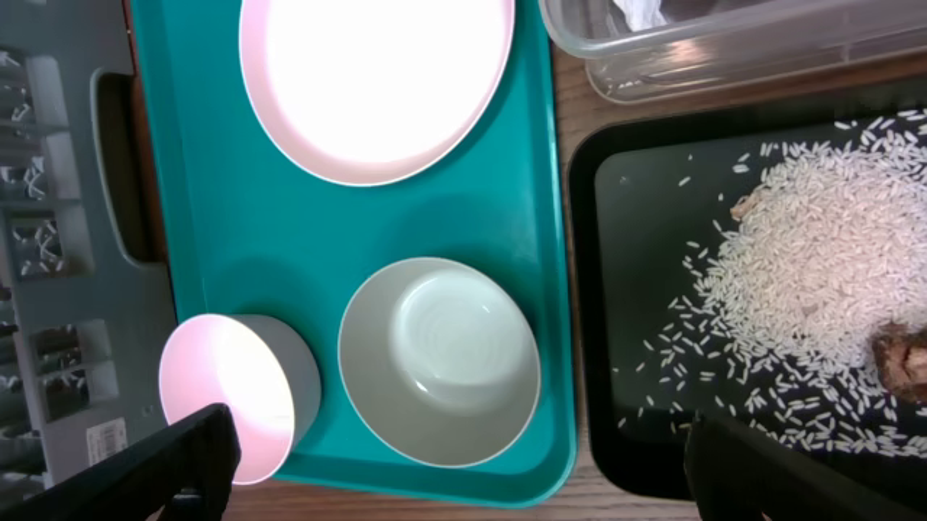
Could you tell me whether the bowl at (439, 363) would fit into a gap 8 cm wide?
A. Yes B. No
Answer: B
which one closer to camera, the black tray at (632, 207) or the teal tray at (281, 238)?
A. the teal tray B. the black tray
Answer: B
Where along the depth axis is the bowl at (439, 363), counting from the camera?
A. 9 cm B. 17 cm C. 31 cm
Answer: C
